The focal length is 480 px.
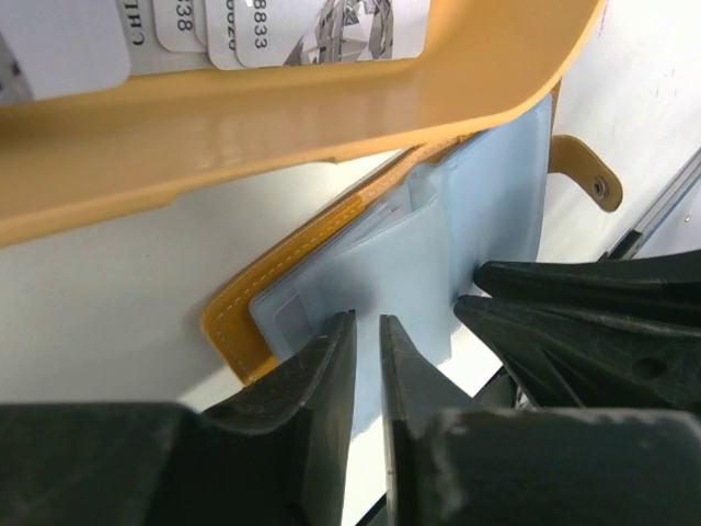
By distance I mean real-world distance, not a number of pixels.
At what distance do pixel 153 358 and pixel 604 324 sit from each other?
0.483ft

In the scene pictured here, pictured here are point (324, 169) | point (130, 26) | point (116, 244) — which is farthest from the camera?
point (324, 169)

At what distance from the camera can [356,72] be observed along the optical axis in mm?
113

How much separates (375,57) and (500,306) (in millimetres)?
111

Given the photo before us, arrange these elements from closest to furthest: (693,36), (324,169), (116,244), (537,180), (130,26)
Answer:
(130,26)
(116,244)
(324,169)
(537,180)
(693,36)

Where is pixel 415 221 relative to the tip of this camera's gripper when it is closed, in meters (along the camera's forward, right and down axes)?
(0.005, 0.015, -0.032)

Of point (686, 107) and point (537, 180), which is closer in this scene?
point (537, 180)

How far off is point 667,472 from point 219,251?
0.109 m

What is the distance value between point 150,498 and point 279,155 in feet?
0.158

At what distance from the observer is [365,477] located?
25.3 cm

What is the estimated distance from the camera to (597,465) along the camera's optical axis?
0.030 m

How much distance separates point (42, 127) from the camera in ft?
0.235

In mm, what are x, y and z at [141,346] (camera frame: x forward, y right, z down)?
(121, -51, 21)

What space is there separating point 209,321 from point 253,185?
1.47 inches

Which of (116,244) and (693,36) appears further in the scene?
(693,36)

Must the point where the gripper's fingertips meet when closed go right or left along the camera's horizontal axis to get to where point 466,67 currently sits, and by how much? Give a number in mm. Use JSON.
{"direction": "right", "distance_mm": 23}

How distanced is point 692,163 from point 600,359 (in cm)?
42.8

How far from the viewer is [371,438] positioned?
0.774 feet

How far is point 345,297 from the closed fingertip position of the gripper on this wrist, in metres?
0.011

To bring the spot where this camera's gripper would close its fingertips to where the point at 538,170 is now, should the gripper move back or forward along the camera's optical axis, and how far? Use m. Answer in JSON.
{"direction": "forward", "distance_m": 0.040}

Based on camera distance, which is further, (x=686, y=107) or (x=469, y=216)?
(x=686, y=107)

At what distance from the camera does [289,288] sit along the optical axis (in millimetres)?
133

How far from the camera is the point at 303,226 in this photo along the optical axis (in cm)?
13.7

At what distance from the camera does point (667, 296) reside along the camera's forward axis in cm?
15.9

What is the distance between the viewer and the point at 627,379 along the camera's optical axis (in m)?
0.141

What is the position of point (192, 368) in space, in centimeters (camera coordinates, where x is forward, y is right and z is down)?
(13.5, -4.4, 3.0)

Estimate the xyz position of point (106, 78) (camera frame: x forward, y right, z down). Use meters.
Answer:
(0.064, -0.032, -0.024)
